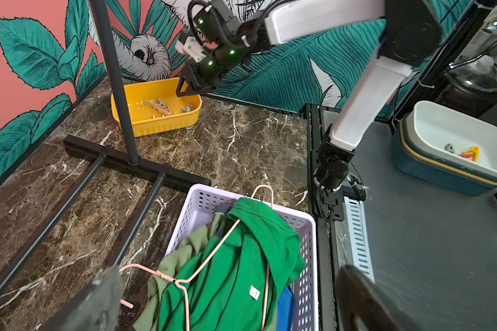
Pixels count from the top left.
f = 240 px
- How far are the tips of the gripper jaws from the basket near (209, 200)?
1. 0.71 m 2. 0.26 m 3. 1.18 m 4. 0.43 m
- 4
